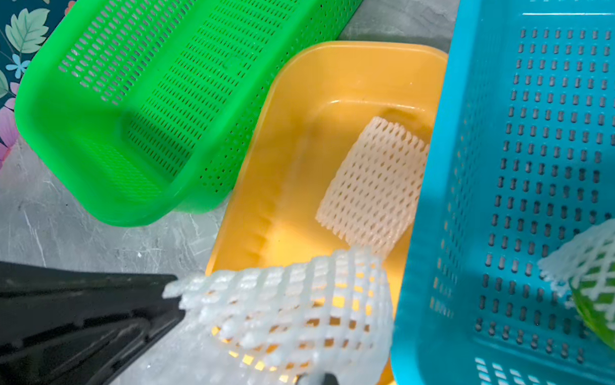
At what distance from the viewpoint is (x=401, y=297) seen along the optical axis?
17.4 cm

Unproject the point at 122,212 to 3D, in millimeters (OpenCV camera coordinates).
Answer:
(-142, 14, 259)

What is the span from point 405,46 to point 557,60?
5.37 inches

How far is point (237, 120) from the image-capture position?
26.2cm

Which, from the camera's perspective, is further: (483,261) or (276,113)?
(276,113)

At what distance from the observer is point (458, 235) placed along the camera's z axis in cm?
22.9

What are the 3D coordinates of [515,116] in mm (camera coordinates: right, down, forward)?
(174, -60, 287)

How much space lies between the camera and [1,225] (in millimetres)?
449

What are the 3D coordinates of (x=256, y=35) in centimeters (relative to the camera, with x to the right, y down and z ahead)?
(-6.1, -17.6, 41.1)

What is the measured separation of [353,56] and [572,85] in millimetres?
180

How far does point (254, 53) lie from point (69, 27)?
0.642 ft

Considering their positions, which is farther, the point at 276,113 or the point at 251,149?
the point at 276,113

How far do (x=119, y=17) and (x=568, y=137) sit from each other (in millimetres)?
460

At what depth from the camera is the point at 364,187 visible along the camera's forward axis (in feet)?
0.898

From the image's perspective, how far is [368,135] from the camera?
11.36 inches

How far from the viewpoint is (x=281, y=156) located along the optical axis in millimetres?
314

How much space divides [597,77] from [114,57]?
19.02 inches

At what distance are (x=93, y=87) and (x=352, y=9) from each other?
306 mm

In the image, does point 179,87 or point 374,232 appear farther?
point 179,87

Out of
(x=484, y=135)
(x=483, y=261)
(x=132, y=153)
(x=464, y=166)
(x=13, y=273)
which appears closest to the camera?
(x=13, y=273)

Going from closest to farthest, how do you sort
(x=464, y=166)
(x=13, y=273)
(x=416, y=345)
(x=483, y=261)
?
(x=13, y=273), (x=416, y=345), (x=464, y=166), (x=483, y=261)

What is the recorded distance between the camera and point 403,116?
1.024 feet

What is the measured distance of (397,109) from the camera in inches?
12.45
